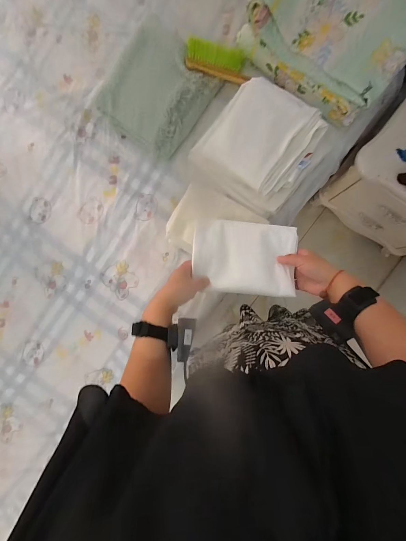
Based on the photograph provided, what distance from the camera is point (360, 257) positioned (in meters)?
1.210

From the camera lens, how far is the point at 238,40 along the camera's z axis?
29.64 inches

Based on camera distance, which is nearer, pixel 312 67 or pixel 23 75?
pixel 312 67

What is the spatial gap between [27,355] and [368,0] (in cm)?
137.3

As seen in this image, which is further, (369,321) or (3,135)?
(3,135)

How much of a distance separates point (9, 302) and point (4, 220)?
0.278 m

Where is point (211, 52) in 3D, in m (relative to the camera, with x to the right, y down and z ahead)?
(0.024, -0.635, 0.749)

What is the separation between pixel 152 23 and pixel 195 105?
0.888ft

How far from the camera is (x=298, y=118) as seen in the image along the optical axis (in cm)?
64.3

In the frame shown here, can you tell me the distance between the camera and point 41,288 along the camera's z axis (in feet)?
2.822

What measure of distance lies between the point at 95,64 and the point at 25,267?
0.707 metres

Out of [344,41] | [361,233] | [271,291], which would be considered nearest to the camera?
[271,291]

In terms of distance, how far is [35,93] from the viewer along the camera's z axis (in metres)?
0.854

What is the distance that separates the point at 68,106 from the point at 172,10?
16.78 inches

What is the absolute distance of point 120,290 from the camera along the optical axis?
832 millimetres

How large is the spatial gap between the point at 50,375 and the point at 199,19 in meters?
1.199

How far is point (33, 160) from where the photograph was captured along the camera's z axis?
863mm

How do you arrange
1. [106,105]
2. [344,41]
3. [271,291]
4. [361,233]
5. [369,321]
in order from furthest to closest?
[361,233], [106,105], [344,41], [271,291], [369,321]

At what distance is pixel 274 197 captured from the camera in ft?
2.339

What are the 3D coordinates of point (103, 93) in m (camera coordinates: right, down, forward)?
(-0.303, -0.537, 0.782)

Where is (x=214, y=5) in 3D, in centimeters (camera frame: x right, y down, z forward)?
(3.5, -79.4, 77.1)

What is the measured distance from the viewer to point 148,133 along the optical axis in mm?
782
